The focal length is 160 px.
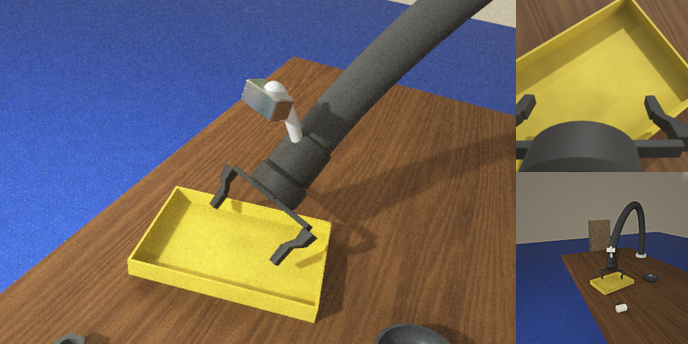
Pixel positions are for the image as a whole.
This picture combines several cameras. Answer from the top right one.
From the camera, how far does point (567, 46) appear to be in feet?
0.595

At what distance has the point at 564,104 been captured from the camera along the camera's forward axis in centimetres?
16.8

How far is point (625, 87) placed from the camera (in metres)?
0.173

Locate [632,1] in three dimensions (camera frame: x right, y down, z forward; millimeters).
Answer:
(35, -95, 175)

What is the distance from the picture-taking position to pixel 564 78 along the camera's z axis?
0.174m

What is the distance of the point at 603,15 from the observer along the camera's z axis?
0.180m

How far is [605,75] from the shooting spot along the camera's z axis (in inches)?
6.90

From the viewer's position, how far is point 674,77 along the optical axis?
176mm

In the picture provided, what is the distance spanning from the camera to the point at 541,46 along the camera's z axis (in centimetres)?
16.1

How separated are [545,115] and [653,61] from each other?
0.133m

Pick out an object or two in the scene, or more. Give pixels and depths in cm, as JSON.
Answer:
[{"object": "tray", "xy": [598, 77], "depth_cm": 17.5}]

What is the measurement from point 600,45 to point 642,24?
0.184 ft

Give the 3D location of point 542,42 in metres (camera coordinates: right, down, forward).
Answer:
(-0.068, -0.050, 0.185)
